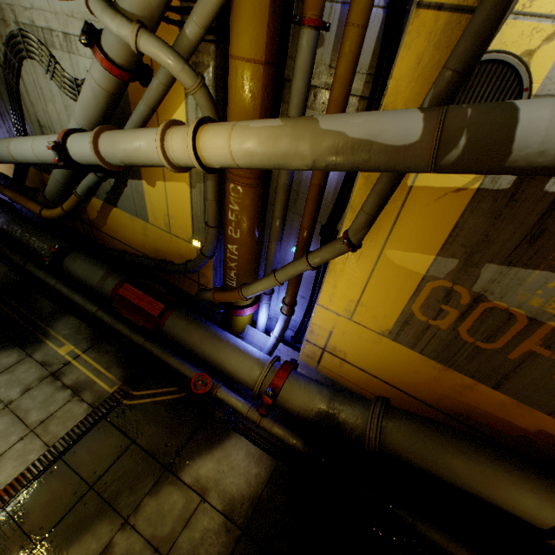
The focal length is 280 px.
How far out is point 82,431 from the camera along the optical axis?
473cm

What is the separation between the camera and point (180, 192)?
546 cm

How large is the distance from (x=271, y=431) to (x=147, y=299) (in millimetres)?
3772

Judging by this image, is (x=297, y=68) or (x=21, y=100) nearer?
(x=297, y=68)

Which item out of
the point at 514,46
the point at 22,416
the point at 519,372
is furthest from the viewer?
the point at 22,416

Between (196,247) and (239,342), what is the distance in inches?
89.1

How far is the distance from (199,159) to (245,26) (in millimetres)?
1609

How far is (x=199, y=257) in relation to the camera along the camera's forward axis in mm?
5734

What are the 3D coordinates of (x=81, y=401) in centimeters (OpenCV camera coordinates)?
(-361, 229, 510)

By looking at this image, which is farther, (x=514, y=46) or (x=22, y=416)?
(x=22, y=416)

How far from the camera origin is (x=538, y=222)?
9.89 feet

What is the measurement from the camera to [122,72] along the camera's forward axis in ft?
12.8

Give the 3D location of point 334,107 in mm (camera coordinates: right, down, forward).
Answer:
(707, -2110, 3453)

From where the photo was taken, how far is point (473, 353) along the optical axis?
414 cm

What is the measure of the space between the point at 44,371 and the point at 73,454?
1.88 metres

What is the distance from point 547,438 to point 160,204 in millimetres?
7922

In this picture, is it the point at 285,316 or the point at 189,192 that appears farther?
the point at 285,316

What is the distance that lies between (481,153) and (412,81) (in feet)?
4.90

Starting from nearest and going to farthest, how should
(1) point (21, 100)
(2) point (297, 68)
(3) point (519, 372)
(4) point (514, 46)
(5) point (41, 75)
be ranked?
(4) point (514, 46)
(2) point (297, 68)
(3) point (519, 372)
(5) point (41, 75)
(1) point (21, 100)

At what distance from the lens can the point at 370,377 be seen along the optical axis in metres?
5.44

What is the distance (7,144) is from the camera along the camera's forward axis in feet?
18.0

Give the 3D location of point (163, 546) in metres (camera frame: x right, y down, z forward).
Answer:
(-1.57, 3.71, 3.83)

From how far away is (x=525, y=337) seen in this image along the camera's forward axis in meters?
3.67
